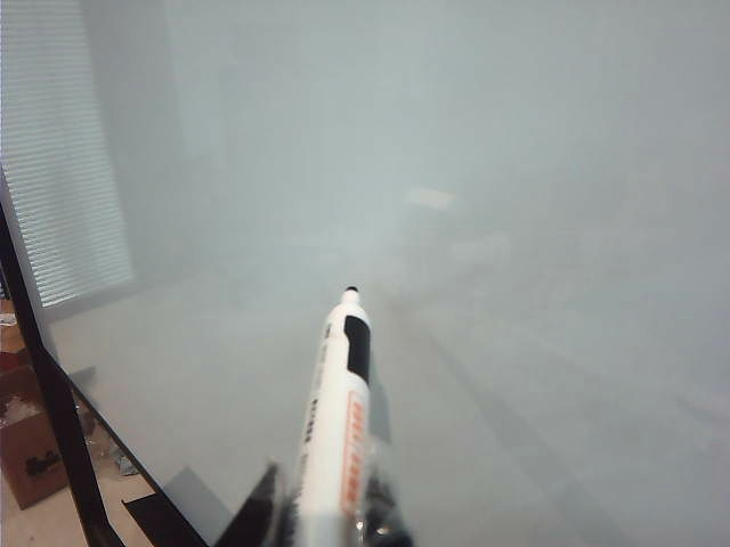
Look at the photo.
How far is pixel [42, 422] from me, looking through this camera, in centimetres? 128.2
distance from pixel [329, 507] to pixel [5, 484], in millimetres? 1625
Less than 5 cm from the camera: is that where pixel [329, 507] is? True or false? false
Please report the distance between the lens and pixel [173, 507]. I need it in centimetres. 55.0
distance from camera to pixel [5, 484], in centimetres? 131.8
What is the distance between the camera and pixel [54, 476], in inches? 52.3
